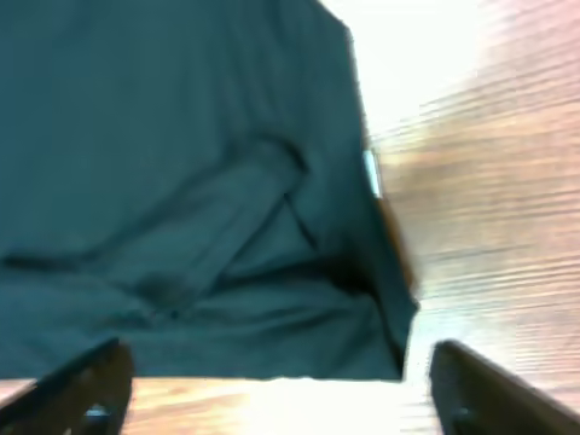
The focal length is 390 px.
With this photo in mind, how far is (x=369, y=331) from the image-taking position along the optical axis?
26.3 centimetres

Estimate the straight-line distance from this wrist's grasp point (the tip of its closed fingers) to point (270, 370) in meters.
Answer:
0.213

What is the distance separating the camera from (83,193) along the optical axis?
28.5 cm

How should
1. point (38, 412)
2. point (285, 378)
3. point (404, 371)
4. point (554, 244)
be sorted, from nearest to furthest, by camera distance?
point (38, 412)
point (554, 244)
point (404, 371)
point (285, 378)

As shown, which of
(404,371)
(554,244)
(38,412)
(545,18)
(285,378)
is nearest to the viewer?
(38,412)

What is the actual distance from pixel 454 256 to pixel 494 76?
0.104 meters

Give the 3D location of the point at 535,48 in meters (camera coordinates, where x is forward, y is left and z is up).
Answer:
(0.202, -0.126, 0.086)

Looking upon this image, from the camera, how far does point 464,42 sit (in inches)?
8.20

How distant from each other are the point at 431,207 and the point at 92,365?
206mm

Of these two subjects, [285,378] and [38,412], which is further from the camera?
[285,378]

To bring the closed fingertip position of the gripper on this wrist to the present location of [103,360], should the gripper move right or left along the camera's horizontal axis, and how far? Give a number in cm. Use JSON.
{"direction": "left", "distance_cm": 3.6}

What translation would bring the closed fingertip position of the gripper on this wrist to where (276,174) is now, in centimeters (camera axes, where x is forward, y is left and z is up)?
(15.4, 0.6, 6.2)

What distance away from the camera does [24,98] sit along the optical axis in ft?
0.898

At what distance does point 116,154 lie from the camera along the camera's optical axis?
26.8cm

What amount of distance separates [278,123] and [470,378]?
191 millimetres

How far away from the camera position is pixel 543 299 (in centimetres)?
23.6

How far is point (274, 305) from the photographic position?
0.275 metres

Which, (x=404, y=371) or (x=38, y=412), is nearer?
(x=38, y=412)

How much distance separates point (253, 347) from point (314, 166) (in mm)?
142

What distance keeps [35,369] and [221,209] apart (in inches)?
10.24

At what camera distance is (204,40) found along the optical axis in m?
0.232

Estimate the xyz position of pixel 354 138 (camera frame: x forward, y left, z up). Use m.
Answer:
(0.234, -0.038, 0.047)

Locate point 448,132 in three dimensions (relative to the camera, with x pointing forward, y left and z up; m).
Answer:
(0.223, -0.090, 0.048)

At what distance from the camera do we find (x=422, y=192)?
0.235 m

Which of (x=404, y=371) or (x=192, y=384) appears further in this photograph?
(x=192, y=384)

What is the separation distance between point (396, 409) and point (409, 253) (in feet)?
0.391

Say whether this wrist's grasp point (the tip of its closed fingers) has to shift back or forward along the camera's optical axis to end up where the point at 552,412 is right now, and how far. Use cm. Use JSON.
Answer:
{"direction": "back", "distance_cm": 3.4}
